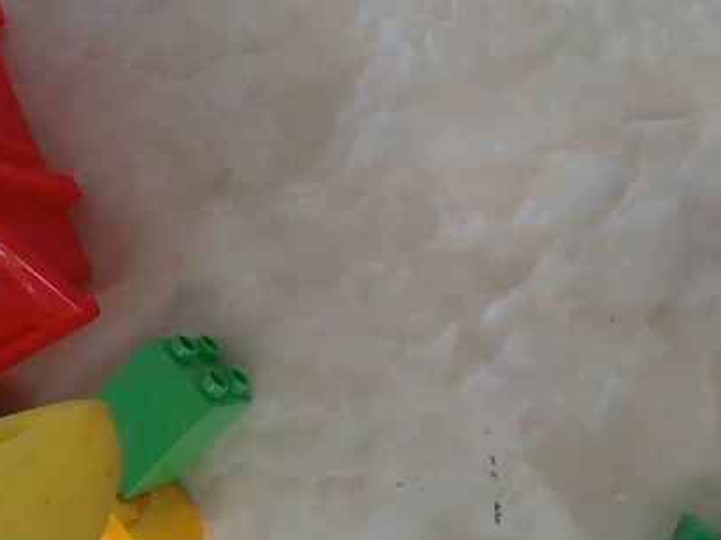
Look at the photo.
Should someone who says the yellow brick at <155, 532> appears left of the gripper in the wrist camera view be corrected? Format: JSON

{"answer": "no"}

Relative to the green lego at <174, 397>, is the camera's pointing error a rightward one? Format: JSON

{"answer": "yes"}

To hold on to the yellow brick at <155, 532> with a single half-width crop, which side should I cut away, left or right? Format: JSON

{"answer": "right"}

